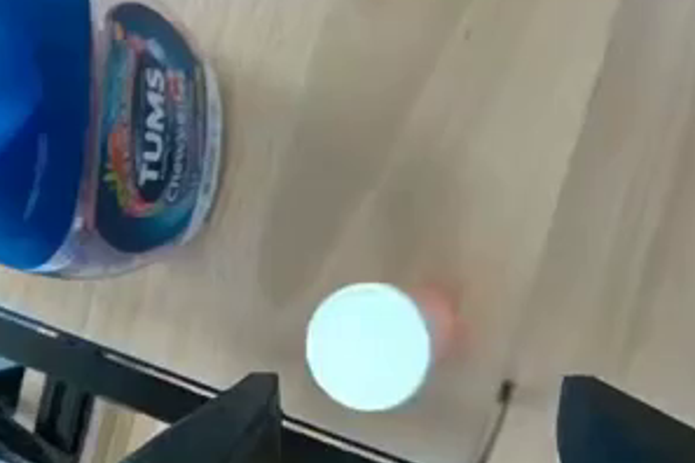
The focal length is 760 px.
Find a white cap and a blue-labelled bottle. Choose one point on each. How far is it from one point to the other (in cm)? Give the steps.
White cap: pixel (368, 323), depth ≈ 15.7 cm
Blue-labelled bottle: pixel (45, 143), depth ≈ 14.7 cm
Gap across the image ≈ 7.2 cm
Depth gap = 15.7 - 14.7 = 1.0 cm
Total distance = √(gap across the image² + depth gap²) = √(7.2² + 1.0²) = 7.3 cm
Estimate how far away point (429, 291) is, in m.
0.212
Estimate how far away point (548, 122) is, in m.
0.202
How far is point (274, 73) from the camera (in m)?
0.221
